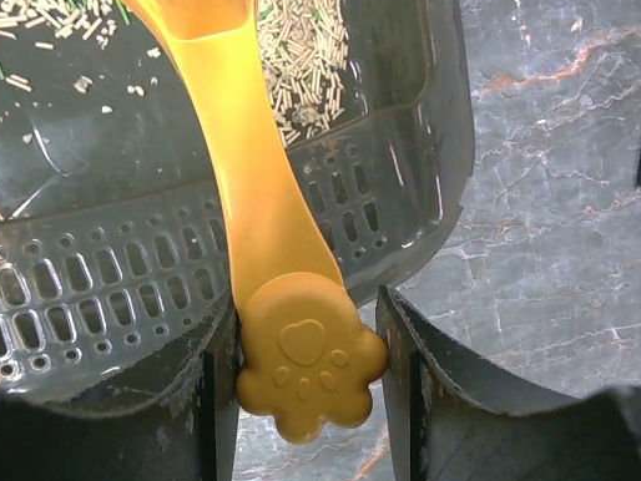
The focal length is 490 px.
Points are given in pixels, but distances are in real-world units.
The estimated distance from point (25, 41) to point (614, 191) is 35.1 cm.
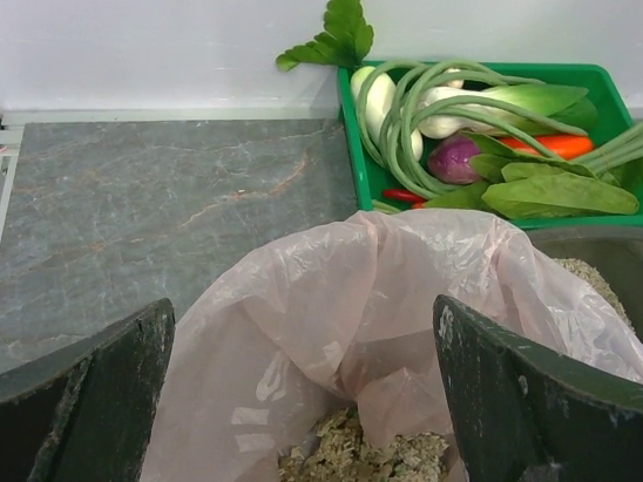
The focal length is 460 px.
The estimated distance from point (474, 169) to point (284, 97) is 26.4 cm.
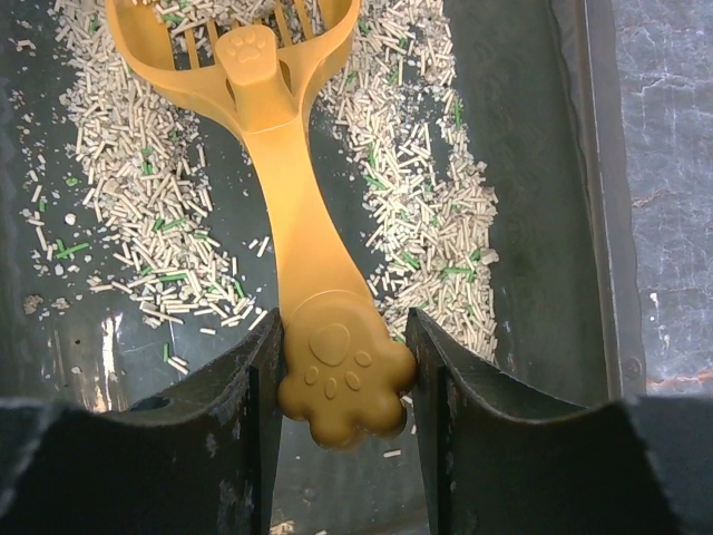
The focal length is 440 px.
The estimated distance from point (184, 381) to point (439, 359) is 5.6 cm.
